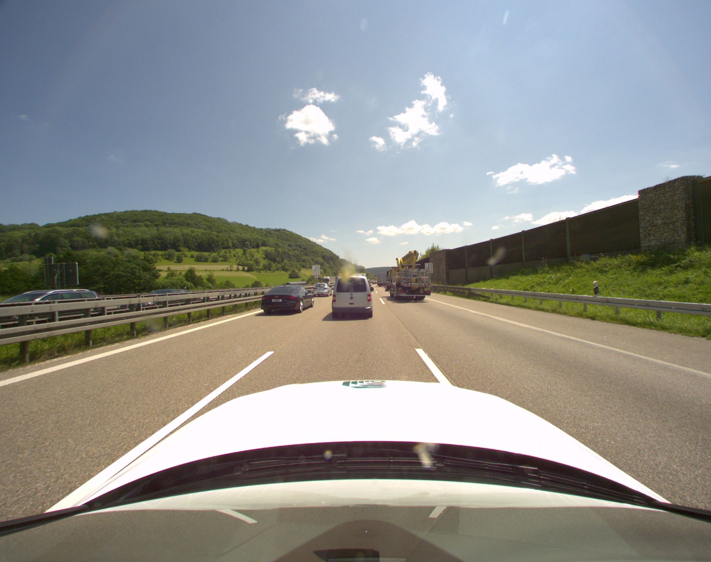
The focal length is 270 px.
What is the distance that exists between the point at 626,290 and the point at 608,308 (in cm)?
360

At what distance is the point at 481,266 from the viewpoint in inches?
1239

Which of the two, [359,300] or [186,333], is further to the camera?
[359,300]

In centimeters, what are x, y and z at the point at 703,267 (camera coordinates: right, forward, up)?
(1350, 1047, 46)

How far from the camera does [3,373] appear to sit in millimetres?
5165

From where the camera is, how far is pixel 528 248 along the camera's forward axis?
23.9m

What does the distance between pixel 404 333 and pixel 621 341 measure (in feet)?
16.6

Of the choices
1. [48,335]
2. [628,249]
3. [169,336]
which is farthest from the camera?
[628,249]

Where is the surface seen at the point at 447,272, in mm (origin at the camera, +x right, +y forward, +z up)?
(12943, 39506, 984)

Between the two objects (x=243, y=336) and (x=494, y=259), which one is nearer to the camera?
(x=243, y=336)

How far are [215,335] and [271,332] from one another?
1.59 m

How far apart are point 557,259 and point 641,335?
1628cm

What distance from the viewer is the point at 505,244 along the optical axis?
27.2 m

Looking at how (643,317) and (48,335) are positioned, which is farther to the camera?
(643,317)

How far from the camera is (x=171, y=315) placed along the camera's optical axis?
31.4 ft

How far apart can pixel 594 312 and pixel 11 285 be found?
129 meters

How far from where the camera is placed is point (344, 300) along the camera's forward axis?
34.4 ft

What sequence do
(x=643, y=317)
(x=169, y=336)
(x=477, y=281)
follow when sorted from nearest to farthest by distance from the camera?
(x=169, y=336) < (x=643, y=317) < (x=477, y=281)

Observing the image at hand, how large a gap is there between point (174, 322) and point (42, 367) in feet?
17.7

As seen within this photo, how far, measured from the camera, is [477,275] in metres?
32.2

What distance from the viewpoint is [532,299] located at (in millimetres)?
14797

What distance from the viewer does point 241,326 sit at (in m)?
9.57

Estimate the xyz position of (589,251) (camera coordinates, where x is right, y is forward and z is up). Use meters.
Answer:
(15.43, 17.95, 1.88)
